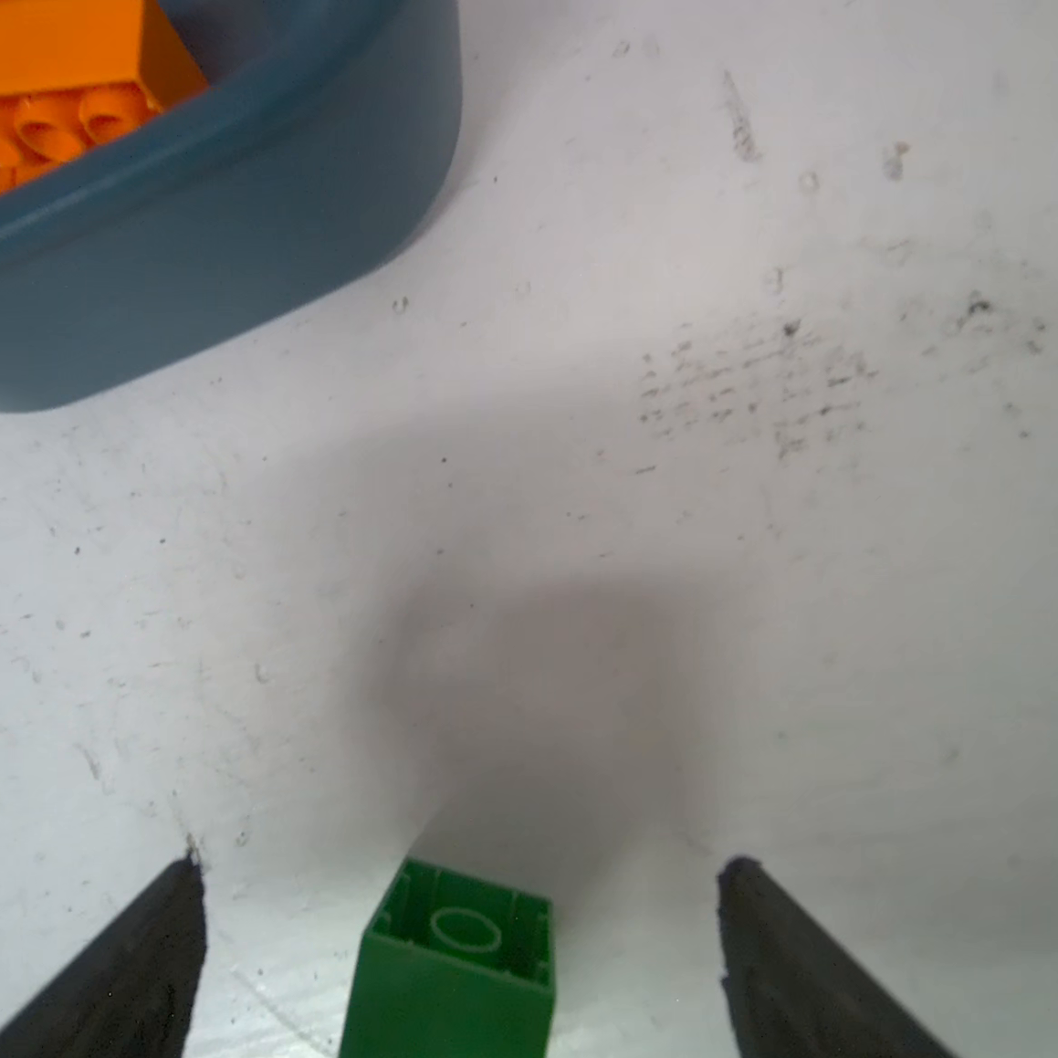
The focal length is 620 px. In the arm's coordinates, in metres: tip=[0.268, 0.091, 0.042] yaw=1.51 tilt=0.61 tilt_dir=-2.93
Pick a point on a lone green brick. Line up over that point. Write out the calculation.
Lone green brick: at (449, 987)
Where the gripper would land: (487, 820)
Gap right in the image ≈ -0.002 m
Gap up in the image ≈ -0.014 m
Image right, in the arm's axes = (cos(yaw), sin(yaw)) = (cos(1.51), sin(1.51)) = (0.061, 0.998)
Image up, in the arm's axes = (-sin(yaw), cos(yaw)) = (-0.998, 0.061)
Move = gap right × image right + gap up × image up = -0.002 × (0.061, 0.998) + (-0.014) × (-0.998, 0.061) = (0.014, -0.003) m
Goal = tip + move = (0.268, 0.091) + (0.014, -0.003) = (0.282, 0.088) m
Length of the move = √(0.014² + (-0.003)²) = 0.014 m
Lined up before moving (within 0.02 m)? 0.014 < 0.02, so yes
